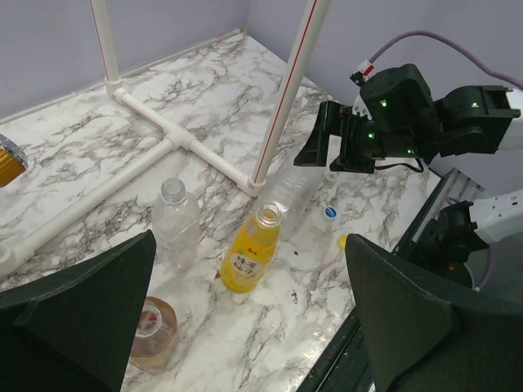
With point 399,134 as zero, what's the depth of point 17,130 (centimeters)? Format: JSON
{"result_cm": 17.1}
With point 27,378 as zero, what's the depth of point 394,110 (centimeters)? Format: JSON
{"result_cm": 32.6}
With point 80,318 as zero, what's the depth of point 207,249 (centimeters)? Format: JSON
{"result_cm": 47.5}
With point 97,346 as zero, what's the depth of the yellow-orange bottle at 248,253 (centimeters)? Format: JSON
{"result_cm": 32.2}
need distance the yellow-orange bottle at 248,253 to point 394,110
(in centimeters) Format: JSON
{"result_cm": 25.7}
